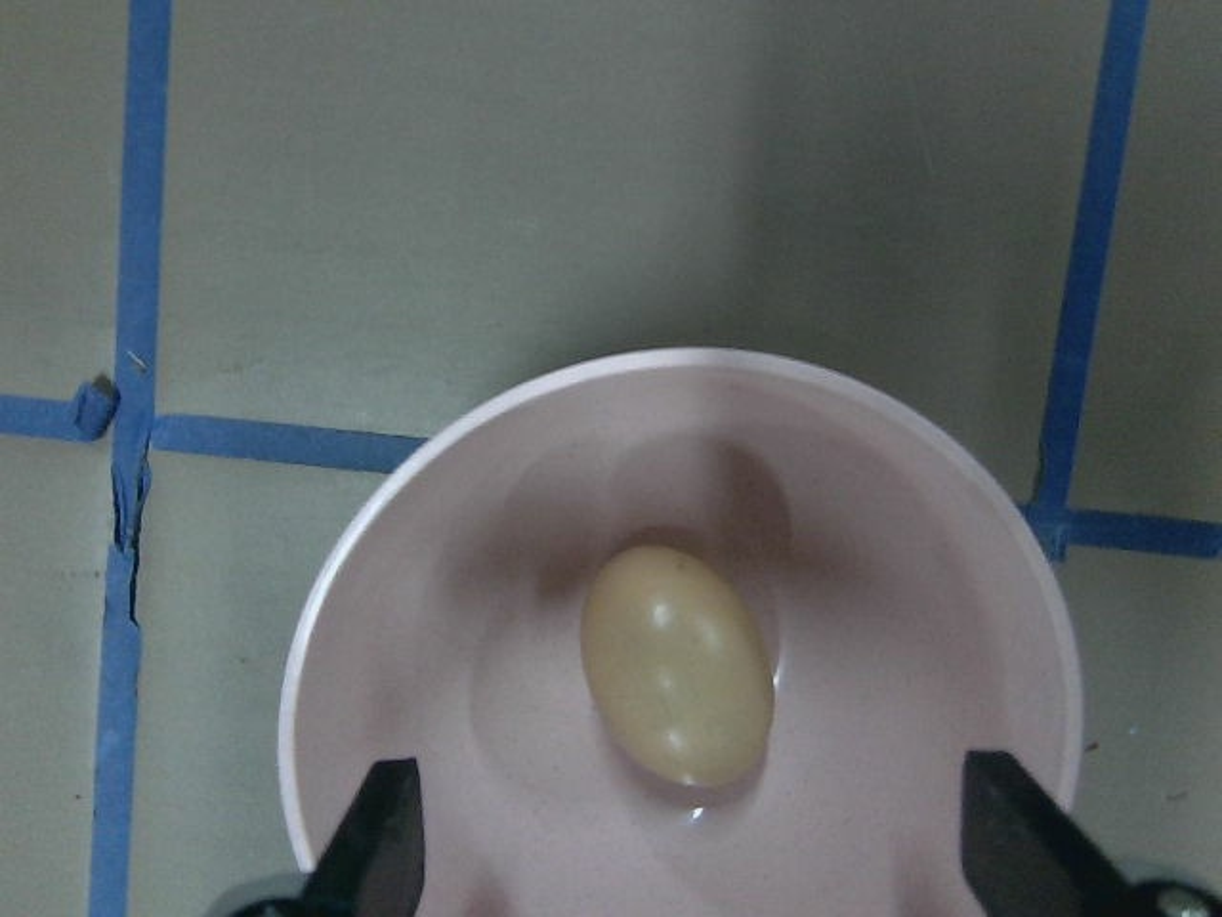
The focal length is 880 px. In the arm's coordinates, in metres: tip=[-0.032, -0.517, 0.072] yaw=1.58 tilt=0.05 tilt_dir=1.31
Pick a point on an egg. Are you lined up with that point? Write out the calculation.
Egg: at (676, 667)
Going straight down, the gripper lands at: (665, 703)
Error right in the picture ≈ 0.003 m
Error up in the picture ≈ 0.008 m
Picture right, in the arm's axes = (cos(yaw), sin(yaw)) = (cos(1.58), sin(1.58)) = (-0.009, 1.000)
Picture up, in the arm's axes = (-sin(yaw), cos(yaw)) = (-1.000, -0.009)
Move = error right × picture right + error up × picture up = 0.003 × (-0.009, 1.000) + 0.008 × (-1.000, -0.009) = (-0.008, 0.003) m
New position = tip + move = (-0.032, -0.517) + (-0.008, 0.003) = (-0.040, -0.514) m
Length of the move = √((-0.008)² + 0.003²) = 0.009 m
Lined up (within 0.02 m)? 0.009 < 0.02, so yes
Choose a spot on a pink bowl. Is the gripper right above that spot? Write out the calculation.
Pink bowl: at (898, 583)
Going straight down, the gripper lands at: (665, 703)
Error right in the picture ≈ 0.054 m
Error up in the picture ≈ 0.024 m
Picture right, in the arm's axes = (cos(yaw), sin(yaw)) = (cos(1.58), sin(1.58)) = (-0.009, 1.000)
Picture up, in the arm's axes = (-sin(yaw), cos(yaw)) = (-1.000, -0.009)
Move = error right × picture right + error up × picture up = 0.054 × (-0.009, 1.000) + 0.024 × (-1.000, -0.009) = (-0.024, 0.054) m
New position = tip + move = (-0.032, -0.517) + (-0.024, 0.054) = (-0.056, -0.463) m
Length of the move = √((-0.024)² + 0.054²) = 0.059 m
Lined up (within 0.02 m)? 0.059 ≥ 0.02, so no
